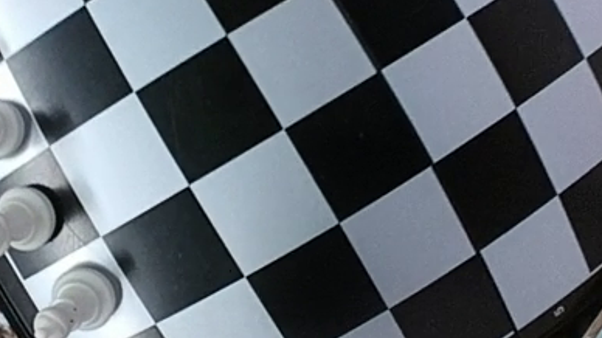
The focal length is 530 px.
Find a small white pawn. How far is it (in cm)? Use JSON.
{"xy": [86, 295], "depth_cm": 14.5}
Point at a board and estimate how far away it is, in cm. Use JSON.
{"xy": [352, 27], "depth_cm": 14.9}
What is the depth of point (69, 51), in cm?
15.5
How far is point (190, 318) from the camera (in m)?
0.152
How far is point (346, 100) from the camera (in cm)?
14.9
